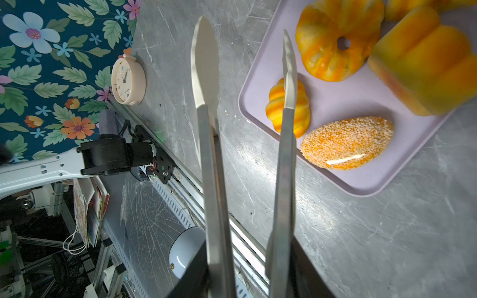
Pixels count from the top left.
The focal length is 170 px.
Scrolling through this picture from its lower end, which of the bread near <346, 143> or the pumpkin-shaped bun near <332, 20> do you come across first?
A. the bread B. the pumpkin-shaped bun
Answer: A.
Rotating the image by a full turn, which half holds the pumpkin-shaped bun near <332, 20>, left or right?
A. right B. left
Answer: A.
